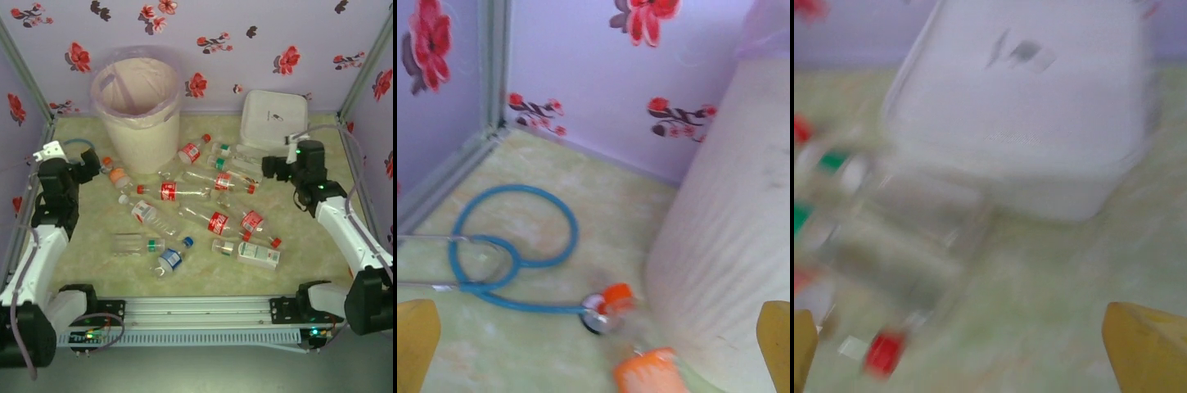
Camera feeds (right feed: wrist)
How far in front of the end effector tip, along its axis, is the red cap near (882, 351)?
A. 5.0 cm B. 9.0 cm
B
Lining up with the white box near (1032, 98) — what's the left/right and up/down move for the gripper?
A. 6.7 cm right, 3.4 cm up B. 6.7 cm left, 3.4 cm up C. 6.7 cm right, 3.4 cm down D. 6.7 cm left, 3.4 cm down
A
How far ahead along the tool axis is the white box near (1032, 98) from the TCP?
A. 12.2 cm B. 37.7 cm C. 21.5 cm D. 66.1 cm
C
